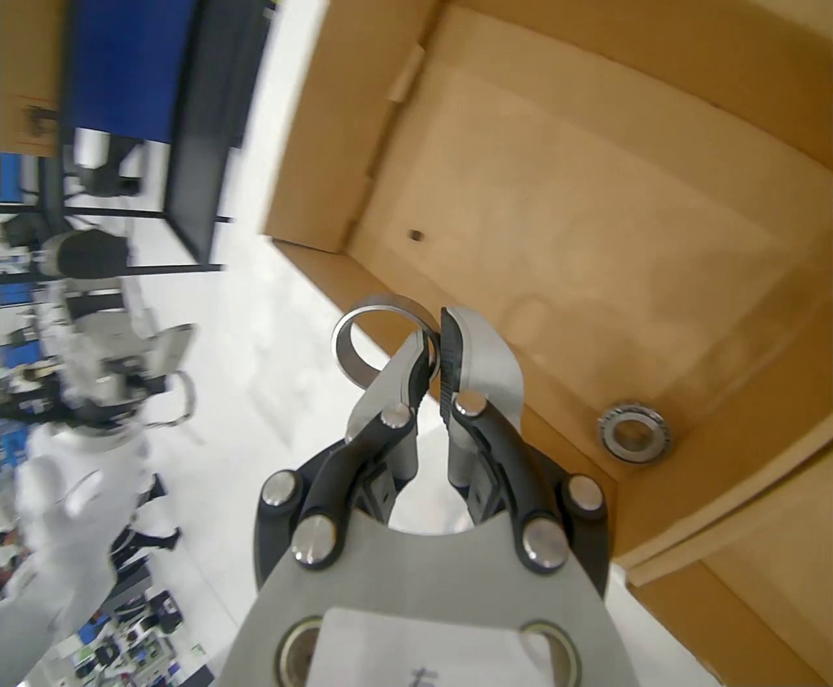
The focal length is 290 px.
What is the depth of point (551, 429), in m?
0.216
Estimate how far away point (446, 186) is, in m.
0.221
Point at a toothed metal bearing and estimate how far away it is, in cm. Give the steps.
Pixel: (634, 431)
Opposite edges: (634, 404), (634, 464)
Span in pixels = 464 − 404 = 60 px
True span ≈ 3.7 cm
Distance from the camera = focal length × true span ÷ span in pixels = 290 × 3.7 ÷ 60 = 17.9 cm
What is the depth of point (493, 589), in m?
0.051
